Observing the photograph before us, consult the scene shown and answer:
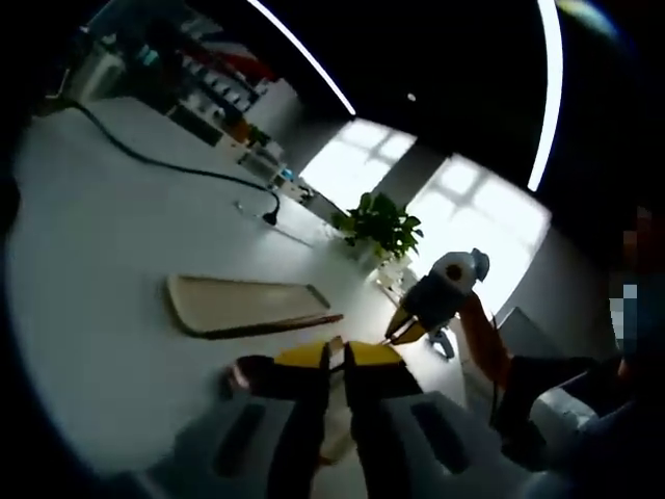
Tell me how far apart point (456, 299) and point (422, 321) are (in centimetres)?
7.2

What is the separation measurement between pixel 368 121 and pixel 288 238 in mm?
4189

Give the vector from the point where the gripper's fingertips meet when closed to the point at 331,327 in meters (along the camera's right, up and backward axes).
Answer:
(-0.007, -0.059, -0.154)

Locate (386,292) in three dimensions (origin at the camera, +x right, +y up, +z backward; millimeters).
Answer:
(189, -185, -847)

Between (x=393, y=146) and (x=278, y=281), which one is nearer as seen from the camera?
(x=278, y=281)

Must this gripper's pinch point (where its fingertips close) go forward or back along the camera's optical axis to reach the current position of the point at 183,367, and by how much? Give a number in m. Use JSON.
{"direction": "back", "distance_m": 0.037}

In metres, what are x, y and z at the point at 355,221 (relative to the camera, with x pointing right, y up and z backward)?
(0.080, 0.116, -1.021)

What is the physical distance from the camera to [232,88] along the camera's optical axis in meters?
3.185

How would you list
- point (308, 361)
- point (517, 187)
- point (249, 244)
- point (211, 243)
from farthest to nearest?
1. point (517, 187)
2. point (249, 244)
3. point (211, 243)
4. point (308, 361)

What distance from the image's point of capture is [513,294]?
186.1 centimetres

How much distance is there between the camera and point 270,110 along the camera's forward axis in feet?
13.249

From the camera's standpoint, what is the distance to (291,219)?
2.300ft

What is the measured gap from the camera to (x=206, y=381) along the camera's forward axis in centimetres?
9.2

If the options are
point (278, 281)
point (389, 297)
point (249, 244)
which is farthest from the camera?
point (389, 297)

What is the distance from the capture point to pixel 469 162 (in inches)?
99.72

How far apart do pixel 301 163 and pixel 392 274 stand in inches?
155.33

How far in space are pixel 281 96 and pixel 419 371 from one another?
5390 mm

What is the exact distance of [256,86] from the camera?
347.9 cm

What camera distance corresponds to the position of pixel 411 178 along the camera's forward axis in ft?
9.647

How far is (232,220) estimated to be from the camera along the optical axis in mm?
328

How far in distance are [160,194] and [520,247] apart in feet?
9.580

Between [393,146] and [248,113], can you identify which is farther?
[248,113]

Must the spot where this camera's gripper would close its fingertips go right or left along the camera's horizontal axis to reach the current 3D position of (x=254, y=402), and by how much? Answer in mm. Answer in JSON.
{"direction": "left", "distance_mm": 26}

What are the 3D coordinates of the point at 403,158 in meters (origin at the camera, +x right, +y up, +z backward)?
(1.014, 1.376, -3.104)

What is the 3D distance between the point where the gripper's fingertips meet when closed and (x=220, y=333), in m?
0.088

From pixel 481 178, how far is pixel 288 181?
9.156ft
